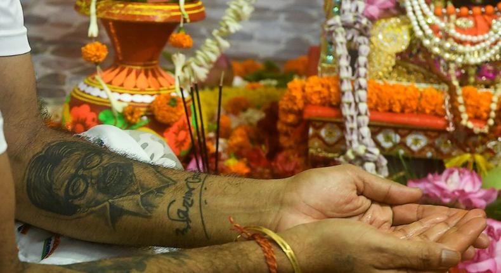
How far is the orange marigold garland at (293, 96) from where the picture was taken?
1337 millimeters
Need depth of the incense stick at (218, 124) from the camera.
1172 millimeters
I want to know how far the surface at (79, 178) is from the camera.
947 millimeters
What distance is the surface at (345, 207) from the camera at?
964 millimeters
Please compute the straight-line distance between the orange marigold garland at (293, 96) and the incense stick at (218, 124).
190 millimeters
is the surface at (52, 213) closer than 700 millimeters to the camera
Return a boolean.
false
